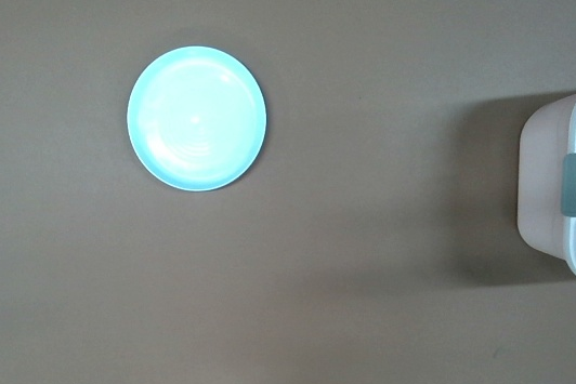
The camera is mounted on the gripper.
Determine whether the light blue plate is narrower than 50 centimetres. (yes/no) yes
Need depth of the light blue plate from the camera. 56.6 centimetres
